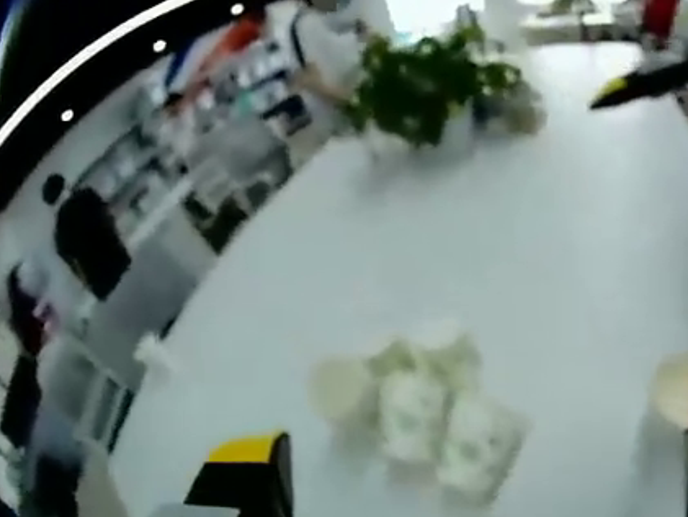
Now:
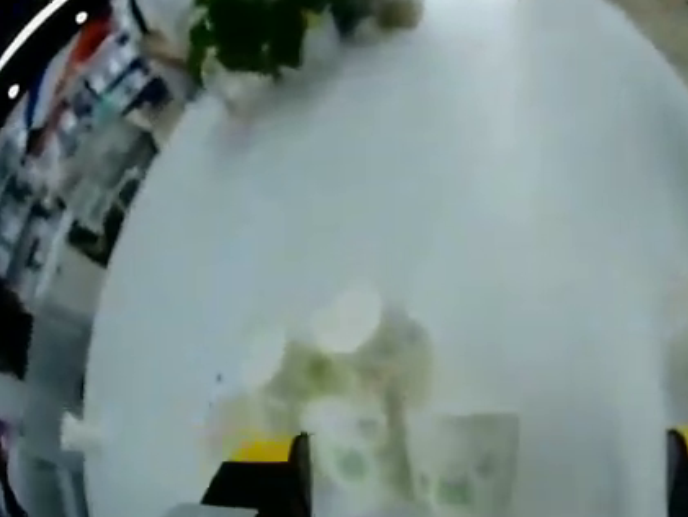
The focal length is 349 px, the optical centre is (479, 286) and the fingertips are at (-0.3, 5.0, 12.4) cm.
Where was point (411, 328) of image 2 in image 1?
[472, 350]
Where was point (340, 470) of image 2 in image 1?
[399, 425]
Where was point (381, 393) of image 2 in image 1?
[442, 387]
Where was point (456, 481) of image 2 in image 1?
[474, 445]
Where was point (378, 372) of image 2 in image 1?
[444, 372]
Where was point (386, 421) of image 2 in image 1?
[440, 404]
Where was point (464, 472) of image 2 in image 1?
[481, 441]
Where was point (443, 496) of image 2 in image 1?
[462, 454]
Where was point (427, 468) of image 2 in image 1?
[458, 434]
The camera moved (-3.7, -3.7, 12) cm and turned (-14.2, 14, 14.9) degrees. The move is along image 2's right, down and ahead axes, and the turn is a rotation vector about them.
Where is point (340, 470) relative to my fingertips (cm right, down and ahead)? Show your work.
Match in image 1: (399, 425)
Lens distortion: too large to triangulate
Depth ≈ 18.7 cm
Right of the camera ≈ -8.9 cm
Down from the camera ≈ 11.7 cm
From the fingertips = (right, down, depth) − fingertips = (-8.9, 11.7, 18.7) − (-0.3, 5.0, 12.4) = (-8.6, 6.7, 6.3) cm
Between the fingers? no
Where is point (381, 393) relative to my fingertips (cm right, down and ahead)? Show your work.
Match in image 1: (442, 387)
Lens distortion: small
Without the rotation = (442, 387) rotated by (14.2, -14, -14.9) degrees = (373, 318)
Disparity in y = 318 − 393 = -75 px
Pixels from centre = 318 − 286 = 32 px
Depth = (focal length × move down − pixels from centre × move ahead) ÷ disparity = (349 × (-3.7) − 32 × 12) ÷ (-75) = (-1291.3 − 384) ÷ (-75) = -1675.3 ÷ (-75) = 22.3 cm
Right of the camera ≈ -6.7 cm
Down from the camera ≈ 7.2 cm
From the fingertips = (right, down, depth) − fingertips = (-6.7, 7.2, 22.3) − (-0.3, 5.0, 12.4) = (-6.4, 2.2, 9.9) cm
Between the fingers? no
